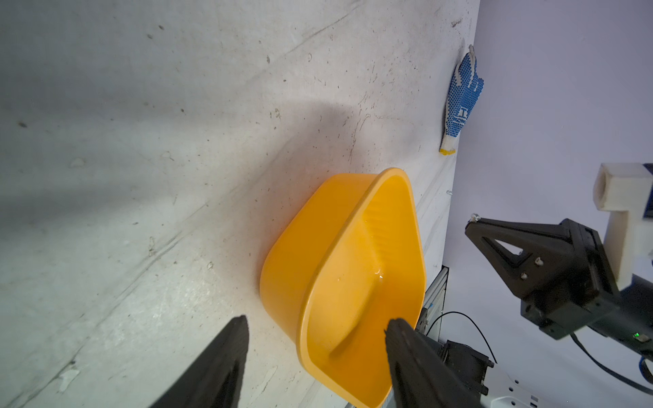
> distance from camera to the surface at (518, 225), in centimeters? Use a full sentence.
Looking through the camera, the surface at (518, 225) is about 23.9 centimeters away.
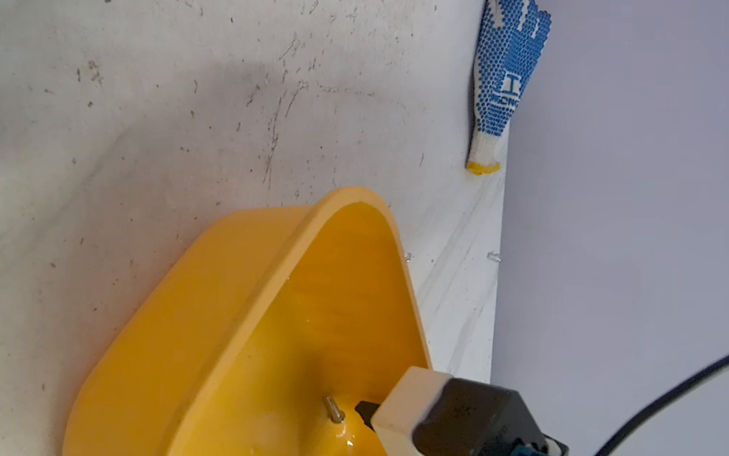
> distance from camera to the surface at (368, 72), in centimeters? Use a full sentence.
Looking through the camera, the surface at (368, 72) is about 32.3 centimeters away.
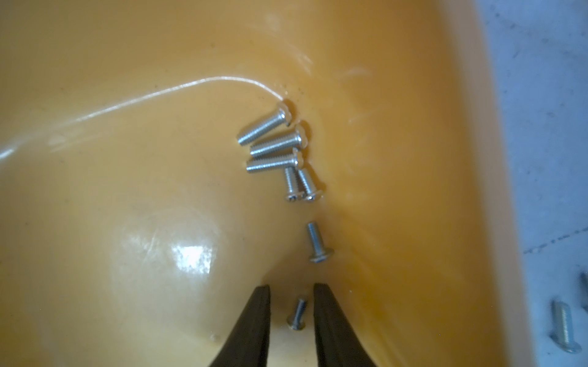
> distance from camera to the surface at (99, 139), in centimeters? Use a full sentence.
Looking through the camera, the surface at (99, 139) is about 8.1 centimeters away.
